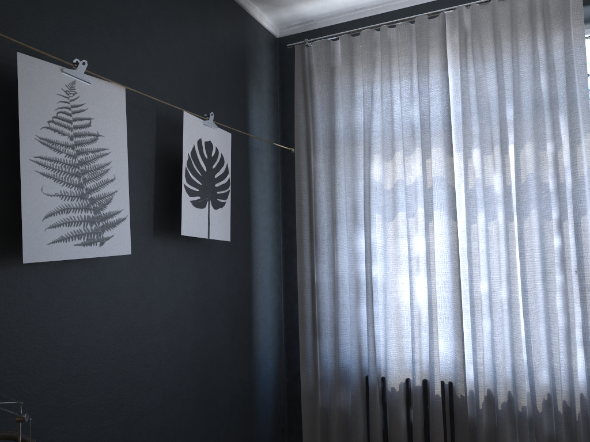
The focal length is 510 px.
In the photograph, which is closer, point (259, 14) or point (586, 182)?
point (586, 182)

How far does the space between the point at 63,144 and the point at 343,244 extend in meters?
1.74

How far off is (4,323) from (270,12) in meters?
2.47

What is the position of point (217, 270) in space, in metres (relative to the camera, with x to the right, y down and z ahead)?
(-0.41, 0.22, 2.69)

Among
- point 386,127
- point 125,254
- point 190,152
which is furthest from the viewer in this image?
point 386,127

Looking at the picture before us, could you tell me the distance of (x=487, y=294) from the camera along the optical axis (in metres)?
2.67

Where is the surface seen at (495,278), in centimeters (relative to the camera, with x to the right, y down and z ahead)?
(103, 25, 262)

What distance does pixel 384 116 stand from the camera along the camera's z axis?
2.95 meters

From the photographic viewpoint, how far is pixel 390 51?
2996mm

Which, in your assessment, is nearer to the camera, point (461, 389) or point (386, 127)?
point (461, 389)

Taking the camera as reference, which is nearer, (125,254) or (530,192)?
(125,254)

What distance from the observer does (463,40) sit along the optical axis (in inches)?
108

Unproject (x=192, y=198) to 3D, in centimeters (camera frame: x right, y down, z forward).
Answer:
(-47, -14, 234)

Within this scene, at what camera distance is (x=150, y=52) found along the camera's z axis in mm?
2296

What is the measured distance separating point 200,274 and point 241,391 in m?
0.75

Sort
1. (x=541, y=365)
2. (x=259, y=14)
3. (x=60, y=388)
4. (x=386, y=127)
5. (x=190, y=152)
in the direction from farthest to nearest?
(x=259, y=14)
(x=386, y=127)
(x=541, y=365)
(x=190, y=152)
(x=60, y=388)

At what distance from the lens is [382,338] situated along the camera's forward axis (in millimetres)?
2915

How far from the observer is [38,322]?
5.60ft

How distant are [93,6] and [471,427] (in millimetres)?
2642

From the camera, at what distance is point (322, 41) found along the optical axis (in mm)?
3141

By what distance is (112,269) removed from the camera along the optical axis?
79.6 inches

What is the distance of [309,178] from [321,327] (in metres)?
0.91

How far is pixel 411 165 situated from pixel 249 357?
4.70 feet
